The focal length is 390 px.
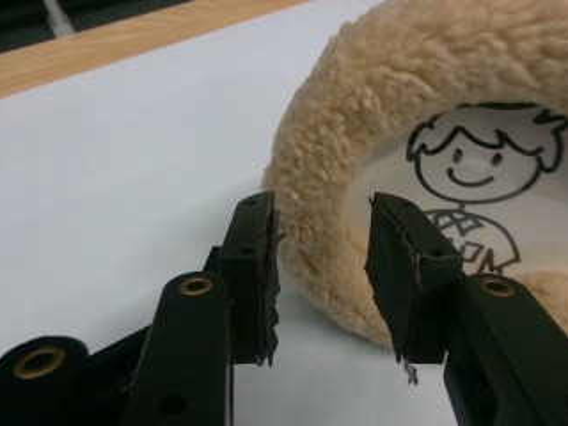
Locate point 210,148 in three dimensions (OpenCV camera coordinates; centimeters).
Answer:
(-4.3, -3.8, 22.4)

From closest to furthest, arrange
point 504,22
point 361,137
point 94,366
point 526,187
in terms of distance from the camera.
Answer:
1. point 94,366
2. point 504,22
3. point 361,137
4. point 526,187

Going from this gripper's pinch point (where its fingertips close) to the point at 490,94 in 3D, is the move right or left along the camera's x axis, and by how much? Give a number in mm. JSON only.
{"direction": "right", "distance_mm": 44}

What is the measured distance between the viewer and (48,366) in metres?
0.058

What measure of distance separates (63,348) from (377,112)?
0.302ft

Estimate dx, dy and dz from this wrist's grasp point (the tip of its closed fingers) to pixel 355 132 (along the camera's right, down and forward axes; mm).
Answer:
(10, -26, 3)

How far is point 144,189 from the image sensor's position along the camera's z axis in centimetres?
20.6

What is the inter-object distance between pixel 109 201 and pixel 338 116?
0.140 m

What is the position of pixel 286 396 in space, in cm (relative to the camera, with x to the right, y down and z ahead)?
(0.1, 7.0, 14.7)

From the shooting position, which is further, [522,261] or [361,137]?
[522,261]

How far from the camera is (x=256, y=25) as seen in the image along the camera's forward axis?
30.5cm

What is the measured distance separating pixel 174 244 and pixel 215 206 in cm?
2.8

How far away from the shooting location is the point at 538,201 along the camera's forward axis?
0.452 feet

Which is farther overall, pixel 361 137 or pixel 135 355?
pixel 361 137

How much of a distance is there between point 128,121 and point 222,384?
21.9cm

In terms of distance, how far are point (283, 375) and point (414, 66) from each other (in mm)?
119

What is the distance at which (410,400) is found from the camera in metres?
0.147

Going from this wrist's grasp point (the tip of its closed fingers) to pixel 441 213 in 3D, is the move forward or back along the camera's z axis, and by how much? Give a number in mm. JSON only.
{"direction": "forward", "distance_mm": 34}

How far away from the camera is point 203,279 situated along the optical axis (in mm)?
74

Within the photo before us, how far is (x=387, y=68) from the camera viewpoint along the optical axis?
10.3 centimetres

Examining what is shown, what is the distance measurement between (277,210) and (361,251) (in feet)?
0.117

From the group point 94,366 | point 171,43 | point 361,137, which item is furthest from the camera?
point 171,43

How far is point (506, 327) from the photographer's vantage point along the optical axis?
61mm

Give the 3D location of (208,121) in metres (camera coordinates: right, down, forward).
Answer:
(-0.046, -0.056, 0.238)

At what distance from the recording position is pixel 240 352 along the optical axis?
0.264ft

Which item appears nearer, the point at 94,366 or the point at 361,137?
the point at 94,366

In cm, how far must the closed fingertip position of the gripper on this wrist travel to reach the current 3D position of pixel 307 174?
1.9
